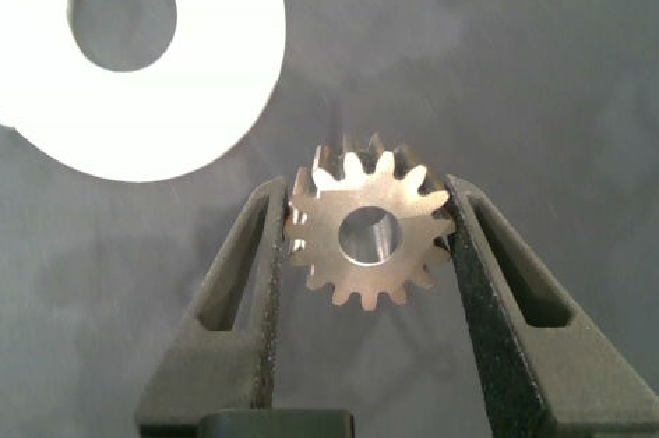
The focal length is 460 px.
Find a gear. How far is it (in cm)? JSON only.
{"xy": [379, 230], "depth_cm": 11.8}
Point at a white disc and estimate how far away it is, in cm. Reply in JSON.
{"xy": [137, 126], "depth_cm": 20.8}
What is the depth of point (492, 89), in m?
0.219
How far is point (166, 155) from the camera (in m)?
0.212
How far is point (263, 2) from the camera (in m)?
0.202
